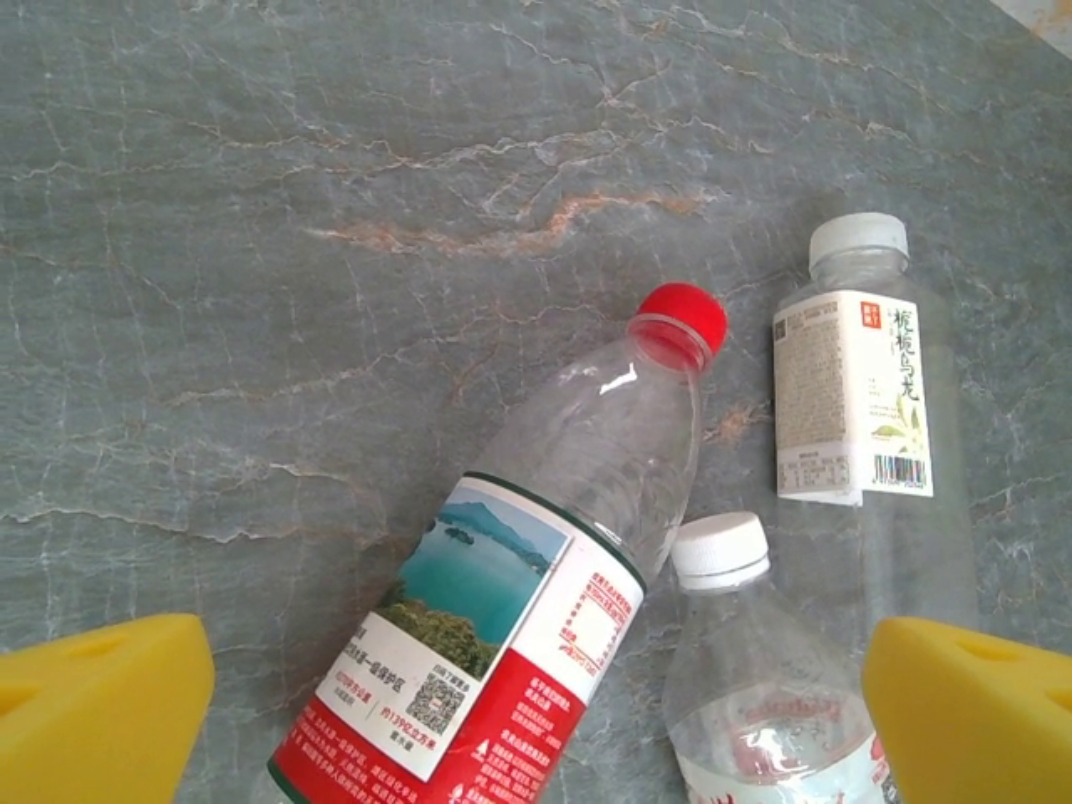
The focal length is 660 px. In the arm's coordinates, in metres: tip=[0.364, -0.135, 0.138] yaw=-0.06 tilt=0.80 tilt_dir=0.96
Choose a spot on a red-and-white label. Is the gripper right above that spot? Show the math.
Red-and-white label: at (453, 702)
Where the gripper would land: (375, 599)
Gap right in the image ≈ 0.013 m
Gap up in the image ≈ -0.023 m
Image right, in the arm's axes = (cos(yaw), sin(yaw)) = (cos(-0.06), sin(-0.06)) = (0.998, -0.060)
Image up, in the arm's axes = (-sin(yaw), cos(yaw)) = (0.060, 0.998)
Move = gap right × image right + gap up × image up = 0.013 × (0.998, -0.060) + (-0.023) × (0.060, 0.998) = (0.012, -0.024) m
Target = tip + move = (0.364, -0.135) + (0.012, -0.024) = (0.376, -0.159) m
Length of the move = √(0.012² + (-0.024)²) = 0.027 m
Lined up (within 0.02 m)? 0.027 ≥ 0.02, so no
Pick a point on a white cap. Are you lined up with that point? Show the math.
White cap: at (865, 230)
Where the gripper would land: (375, 599)
Gap right in the image ≈ 0.204 m
Gap up in the image ≈ 0.143 m
Image right, in the arm's axes = (cos(yaw), sin(yaw)) = (cos(-0.06), sin(-0.06)) = (0.998, -0.060)
Image up, in the arm's axes = (-sin(yaw), cos(yaw)) = (0.060, 0.998)
Move = gap right × image right + gap up × image up = 0.204 × (0.998, -0.060) + 0.143 × (0.060, 0.998) = (0.212, 0.130) m
Target = tip + move = (0.364, -0.135) + (0.212, 0.130) = (0.576, -0.005) m
Length of the move = √(0.212² + 0.130²) = 0.249 m
Lined up (within 0.02 m)? 0.249 ≥ 0.02, so no
